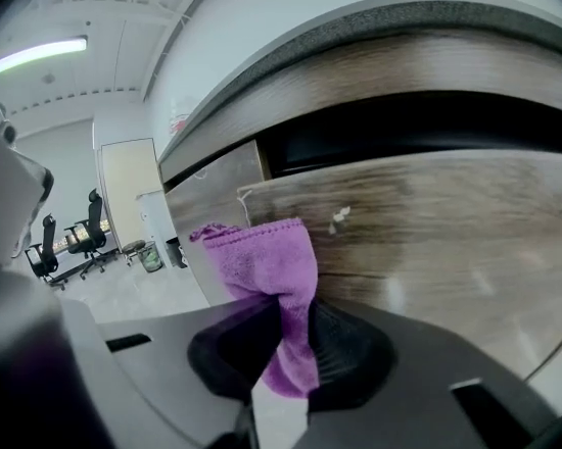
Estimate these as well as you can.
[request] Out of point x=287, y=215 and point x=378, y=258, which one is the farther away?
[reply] point x=287, y=215
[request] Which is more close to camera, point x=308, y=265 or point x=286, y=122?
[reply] point x=308, y=265
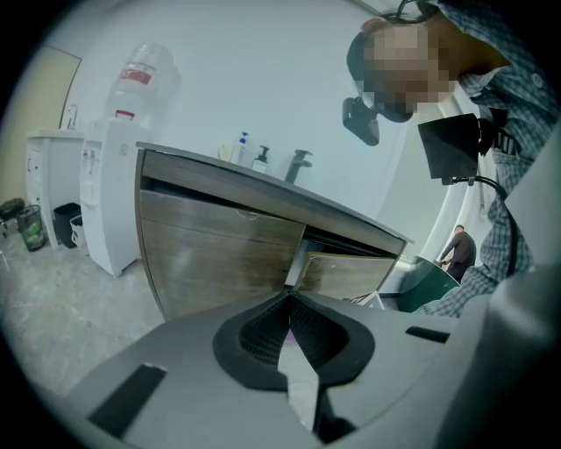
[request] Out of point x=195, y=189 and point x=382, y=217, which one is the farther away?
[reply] point x=382, y=217
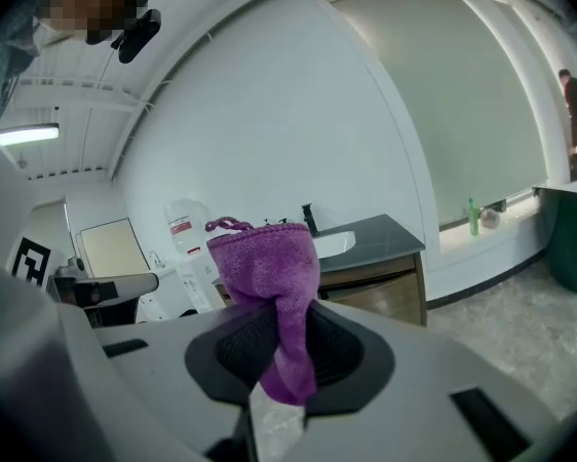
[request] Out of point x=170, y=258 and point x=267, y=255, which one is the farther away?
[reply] point x=170, y=258
